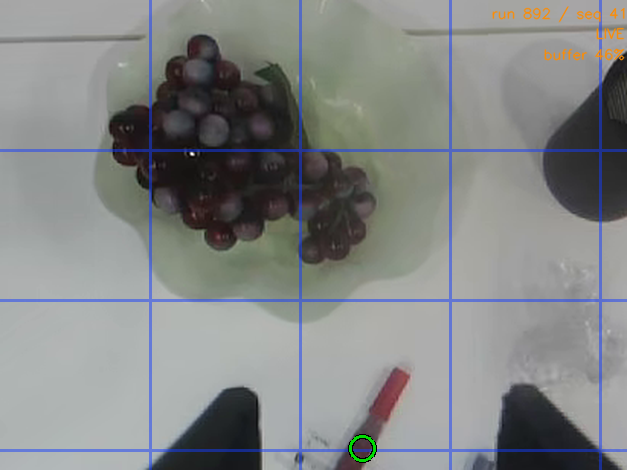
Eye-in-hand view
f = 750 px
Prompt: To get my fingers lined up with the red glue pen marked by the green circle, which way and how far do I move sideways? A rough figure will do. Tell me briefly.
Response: Maybe 7 millimetres left.

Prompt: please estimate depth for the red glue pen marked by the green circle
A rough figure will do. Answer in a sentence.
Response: The depth is 456 millimetres.

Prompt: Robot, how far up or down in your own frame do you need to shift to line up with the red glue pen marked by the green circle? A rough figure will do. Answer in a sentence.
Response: You need 208 millimetres down.

